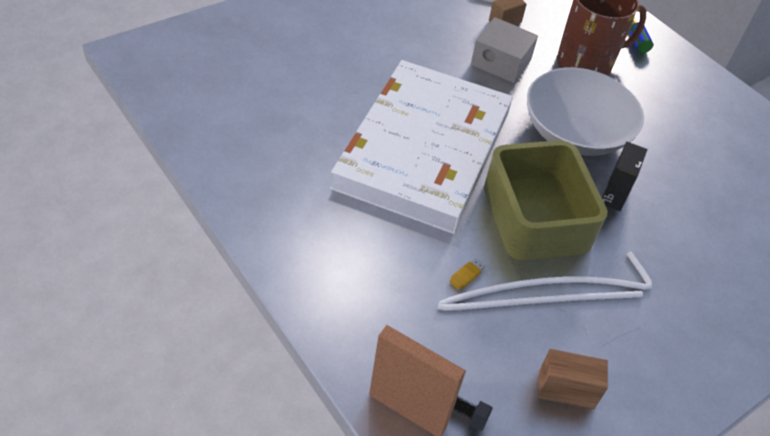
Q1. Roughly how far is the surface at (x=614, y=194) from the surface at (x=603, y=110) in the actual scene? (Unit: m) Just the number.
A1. 0.161

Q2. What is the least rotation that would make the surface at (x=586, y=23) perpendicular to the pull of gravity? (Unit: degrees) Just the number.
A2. 90

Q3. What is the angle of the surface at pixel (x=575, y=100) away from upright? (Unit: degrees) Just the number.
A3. 52

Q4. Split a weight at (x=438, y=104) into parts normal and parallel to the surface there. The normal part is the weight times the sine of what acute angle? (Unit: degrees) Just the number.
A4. 90

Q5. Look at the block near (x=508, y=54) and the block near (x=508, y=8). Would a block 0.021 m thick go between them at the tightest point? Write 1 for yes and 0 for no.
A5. 1

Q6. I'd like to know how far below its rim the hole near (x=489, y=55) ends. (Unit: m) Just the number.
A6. 0.006

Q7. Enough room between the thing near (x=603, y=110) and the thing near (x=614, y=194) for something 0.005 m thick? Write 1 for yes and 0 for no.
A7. 1

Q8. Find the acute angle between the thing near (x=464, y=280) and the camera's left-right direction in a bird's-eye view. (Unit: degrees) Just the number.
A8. 46

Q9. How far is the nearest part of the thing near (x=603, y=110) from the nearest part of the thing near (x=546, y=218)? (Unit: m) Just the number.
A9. 0.013

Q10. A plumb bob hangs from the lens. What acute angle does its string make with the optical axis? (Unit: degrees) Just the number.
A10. 40

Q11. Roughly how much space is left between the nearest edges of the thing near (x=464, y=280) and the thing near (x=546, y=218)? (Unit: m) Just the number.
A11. 0.037

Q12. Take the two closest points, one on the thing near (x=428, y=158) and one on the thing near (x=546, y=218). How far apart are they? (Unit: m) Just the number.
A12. 0.008

